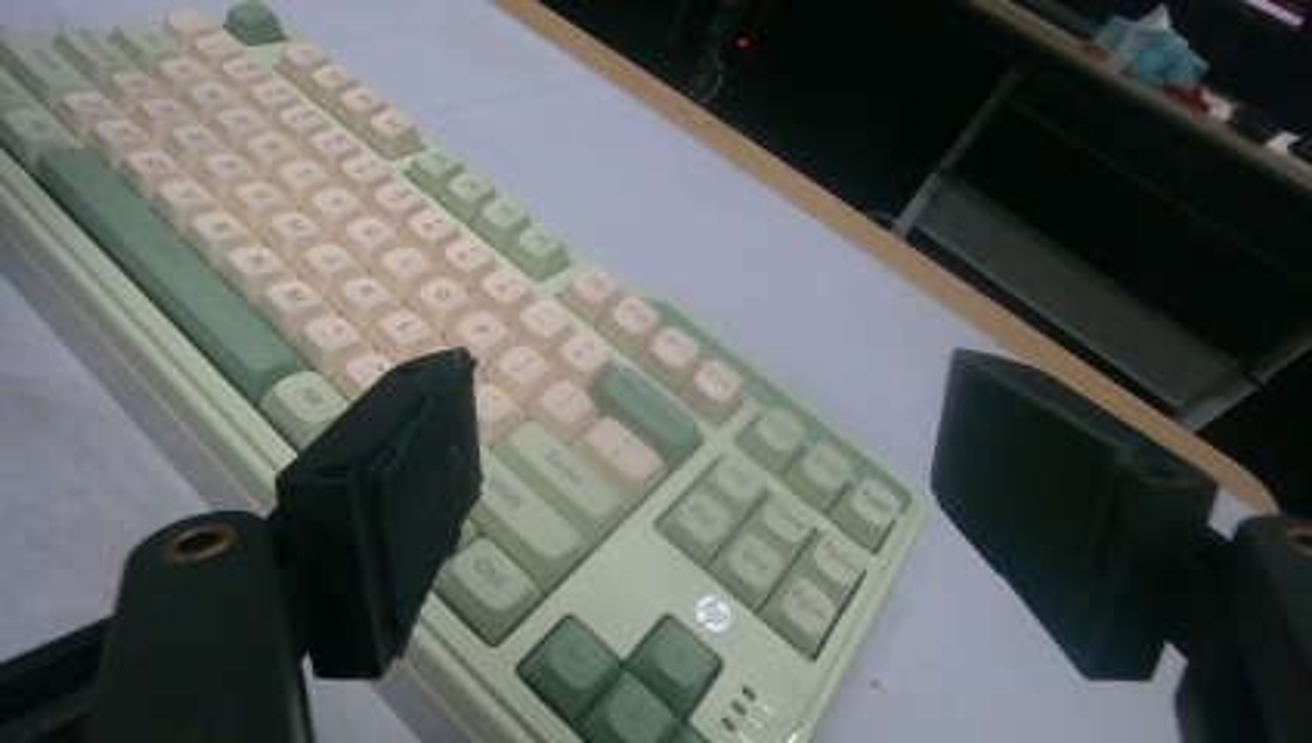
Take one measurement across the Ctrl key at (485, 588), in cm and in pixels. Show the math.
True size: about 1.7 cm
Opposite edges: (460, 615), (512, 562)
Apparent size = sqrt((512 - 460)^2 + (615 - 562)^2) = 74 px
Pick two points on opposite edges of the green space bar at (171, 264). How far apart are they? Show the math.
True size: about 1.7 cm
Opposite edges: (146, 289), (188, 248)
Apparent size = sqrt((188 - 146)^2 + (289 - 248)^2) = 59 px
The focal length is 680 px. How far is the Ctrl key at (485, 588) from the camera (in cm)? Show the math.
Depth = focal length * true size / apparent size = 680 * 1.7 / 74 = 15.6 cm
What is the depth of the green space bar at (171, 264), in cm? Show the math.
Depth = focal length * true size / apparent size = 680 * 1.7 / 59 = 19.6 cm
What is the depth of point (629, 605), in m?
0.180
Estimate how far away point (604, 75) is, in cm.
47.5
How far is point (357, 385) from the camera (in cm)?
19.0
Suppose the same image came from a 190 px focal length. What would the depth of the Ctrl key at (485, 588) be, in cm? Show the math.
Depth = focal length * true size / apparent size = 190 * 1.7 / 74 = 4.4 cm
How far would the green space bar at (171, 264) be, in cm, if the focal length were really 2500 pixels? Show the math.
Depth = focal length * true size / apparent size = 2500 * 1.7 / 59 = 72.0 cm
